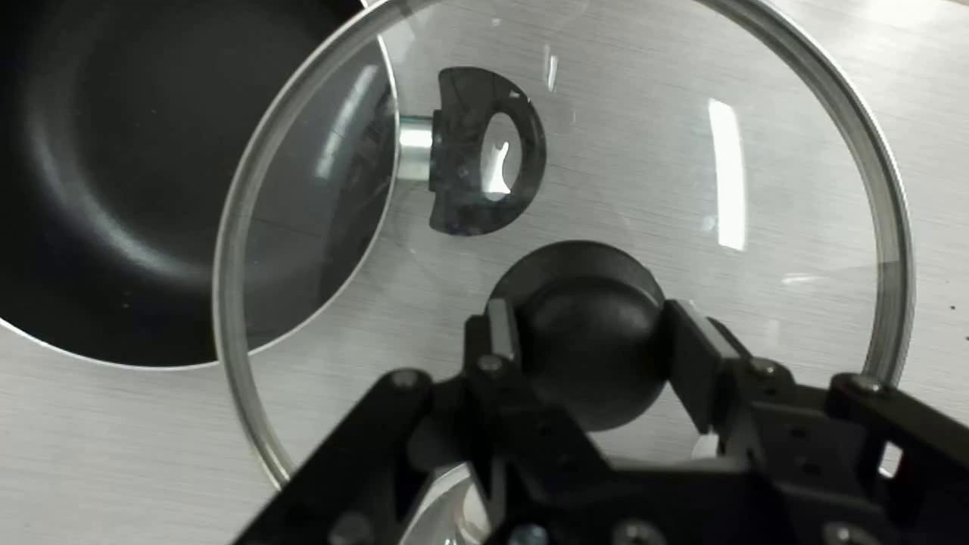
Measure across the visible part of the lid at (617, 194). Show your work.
True size ≈ 24.4 cm
Opposite edges: (216, 261), (887, 149)
Apparent size = √((887 - 216)² + (261 - 149)²) = 680 px
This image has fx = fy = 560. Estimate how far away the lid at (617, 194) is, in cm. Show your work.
Depth = focal length · true size / apparent size = 560 · 24.4 / 680 = 20.1 cm
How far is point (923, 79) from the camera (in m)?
0.389
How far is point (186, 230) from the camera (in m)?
0.372
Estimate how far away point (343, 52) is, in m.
0.194
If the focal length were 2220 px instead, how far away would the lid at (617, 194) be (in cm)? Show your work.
Depth = focal length · true size / apparent size = 2220 · 24.4 / 680 = 79.7 cm
